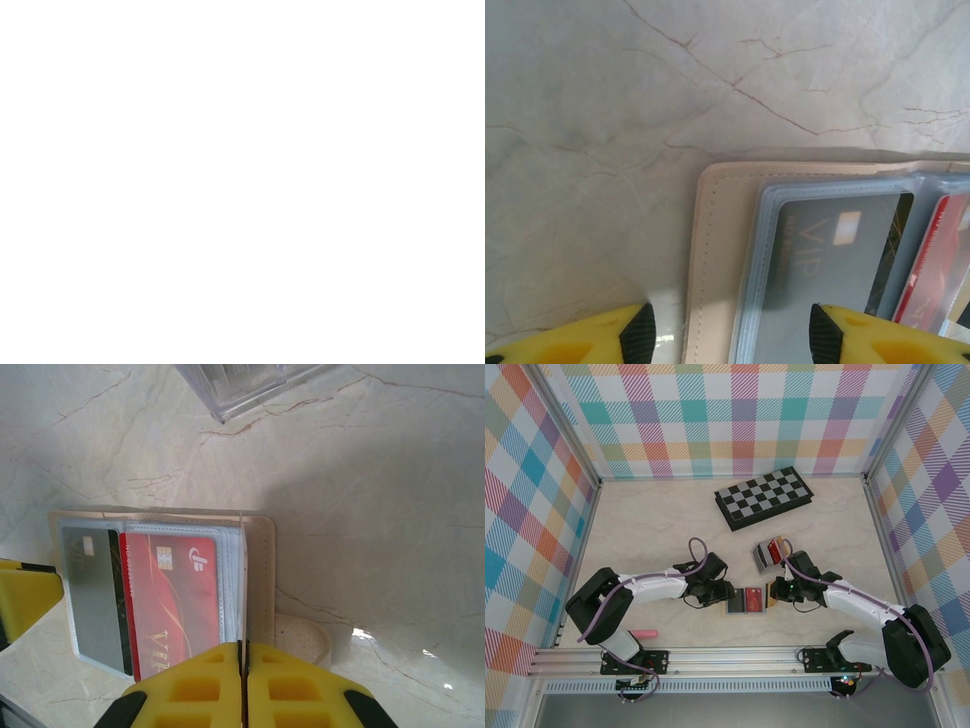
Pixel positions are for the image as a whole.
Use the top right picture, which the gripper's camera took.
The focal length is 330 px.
In gripper coordinates, the offset from the fingertips to the grey card near (817, 255) is 0.026 metres to the right, 0.014 metres up and 0.013 metres forward.
